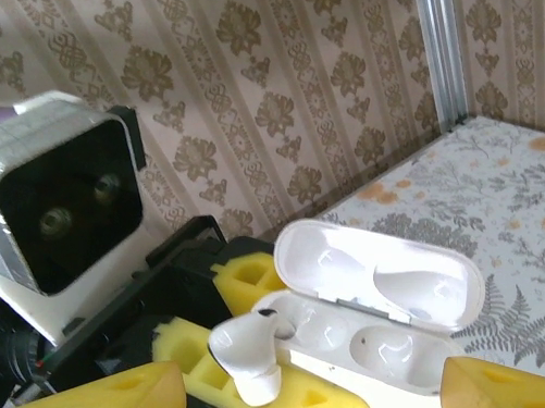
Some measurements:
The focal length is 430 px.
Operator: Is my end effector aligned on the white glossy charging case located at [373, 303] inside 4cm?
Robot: yes
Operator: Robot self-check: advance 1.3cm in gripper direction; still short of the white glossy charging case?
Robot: yes
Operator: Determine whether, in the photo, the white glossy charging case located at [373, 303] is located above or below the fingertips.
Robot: above
